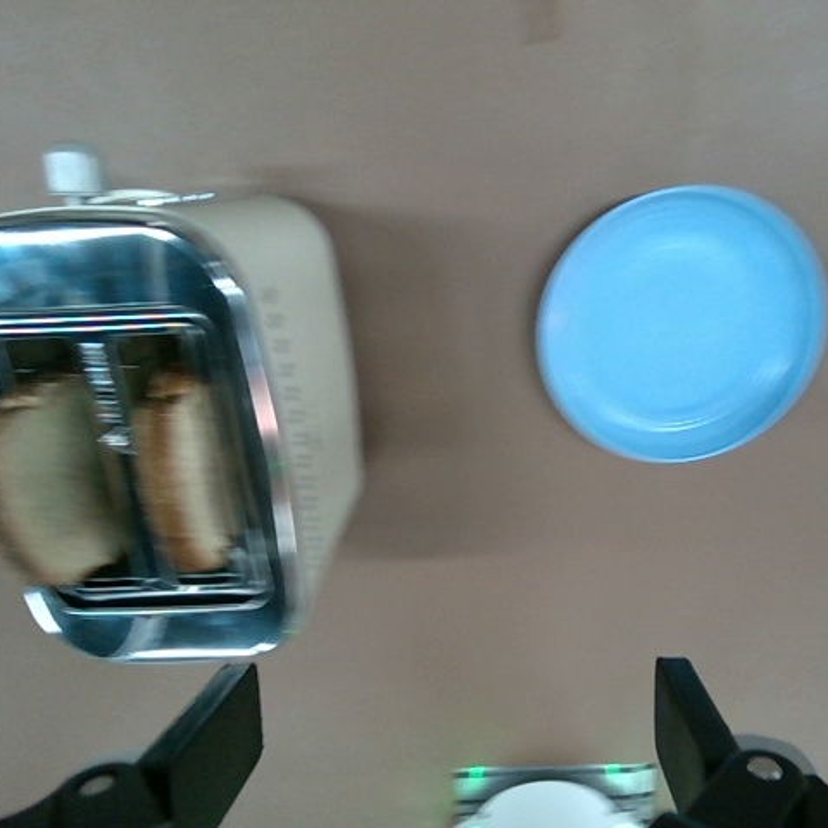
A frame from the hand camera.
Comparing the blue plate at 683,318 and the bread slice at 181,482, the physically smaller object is the bread slice.
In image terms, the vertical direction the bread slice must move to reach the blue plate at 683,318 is up.
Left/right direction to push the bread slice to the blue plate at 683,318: right.
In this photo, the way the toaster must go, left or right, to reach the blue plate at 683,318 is right.
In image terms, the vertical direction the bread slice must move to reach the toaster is up.
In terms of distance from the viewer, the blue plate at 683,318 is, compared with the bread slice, farther.
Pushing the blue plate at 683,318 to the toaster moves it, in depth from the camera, closer
